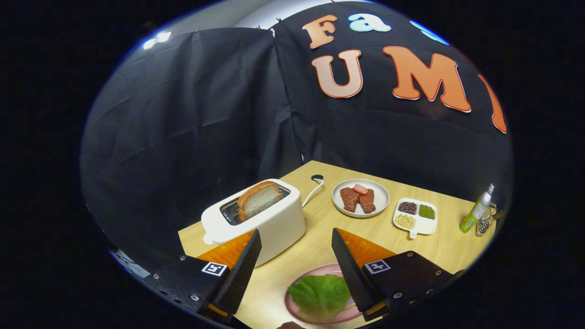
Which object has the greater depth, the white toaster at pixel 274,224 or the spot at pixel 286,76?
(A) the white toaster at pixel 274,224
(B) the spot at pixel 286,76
(B) the spot at pixel 286,76
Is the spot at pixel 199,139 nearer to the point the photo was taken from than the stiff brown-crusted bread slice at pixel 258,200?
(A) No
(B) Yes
(A) No
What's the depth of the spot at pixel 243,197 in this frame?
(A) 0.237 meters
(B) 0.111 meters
(A) 0.237 meters
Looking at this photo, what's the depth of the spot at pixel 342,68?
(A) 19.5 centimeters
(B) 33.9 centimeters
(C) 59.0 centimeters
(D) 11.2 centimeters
(C) 59.0 centimeters
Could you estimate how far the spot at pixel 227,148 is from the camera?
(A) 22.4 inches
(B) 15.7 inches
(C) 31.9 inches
(C) 31.9 inches
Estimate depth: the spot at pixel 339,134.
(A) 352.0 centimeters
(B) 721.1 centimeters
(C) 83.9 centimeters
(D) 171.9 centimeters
(C) 83.9 centimeters
